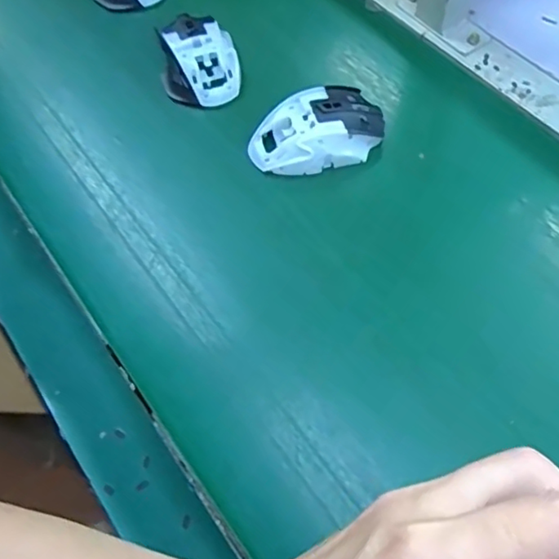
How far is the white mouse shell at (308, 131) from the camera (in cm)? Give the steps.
Edge pixels: (247, 148), (383, 116)
Physical size ≈ 11.7 cm
Size in the image = √((383 - 247)² + (148 - 116)²) = 140 px
Focal length ≈ 570 px
Depth = focal length × physical size / size in the image = 570 × 11.7 / 140 = 47.6 cm
